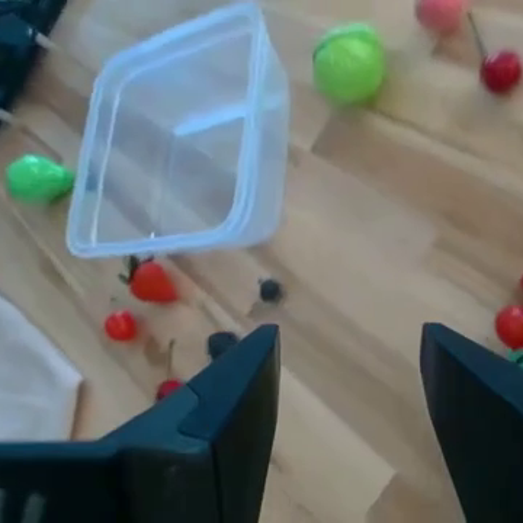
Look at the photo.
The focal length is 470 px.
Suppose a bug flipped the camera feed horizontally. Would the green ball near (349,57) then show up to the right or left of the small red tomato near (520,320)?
Right.

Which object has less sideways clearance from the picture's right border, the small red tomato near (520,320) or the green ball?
The small red tomato.

